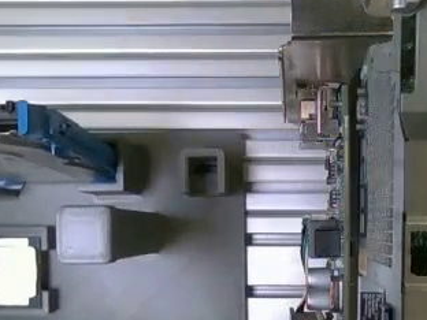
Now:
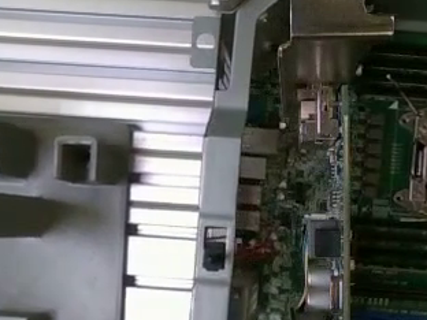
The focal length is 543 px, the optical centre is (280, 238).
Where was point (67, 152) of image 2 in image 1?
[190, 165]
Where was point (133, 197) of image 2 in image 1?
[249, 207]
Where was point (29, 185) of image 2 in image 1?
[145, 201]
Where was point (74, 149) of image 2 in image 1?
[194, 162]
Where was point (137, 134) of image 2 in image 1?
[248, 143]
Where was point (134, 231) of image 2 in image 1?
[251, 241]
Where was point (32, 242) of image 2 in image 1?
[150, 259]
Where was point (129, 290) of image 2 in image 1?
[250, 301]
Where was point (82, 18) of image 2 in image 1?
[187, 30]
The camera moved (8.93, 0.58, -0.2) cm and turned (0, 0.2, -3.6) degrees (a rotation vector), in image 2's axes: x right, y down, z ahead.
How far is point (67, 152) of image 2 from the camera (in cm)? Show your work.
Match in image 1: (190, 165)
Lens distortion: small
With the camera's turn undone = (190, 165) rotated by (0, -0.2, 3.6) degrees = (193, 159)
Disparity in x = 193 - 67 = 126 px
Pixels from centre = 193 - 280 = -87 px
Depth = (focal length * move right - pixels from centre * move ahead) / disparity = (543 * 8.93 - (-87) * (-0.2)) / 126 = (4848.99 - 17.4) / 126 = 4831.59 / 126 = 38.3 cm
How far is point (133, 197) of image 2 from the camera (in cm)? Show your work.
Match in image 1: (249, 207)
Lens distortion: small
With the camera's turn undone = (249, 207) rotated by (0, -0.2, 3.6) degrees = (249, 205)
Disparity in x = 249 - 133 = 116 px
Pixels from centre = 249 - 280 = -31 px
Depth = (focal length * move right - pixels from centre * move ahead) / disparity = (543 * 8.93 - (-31) * (-0.2)) / 116 = (4848.99 - 6.2) / 116 = 4842.79 / 116 = 41.7 cm
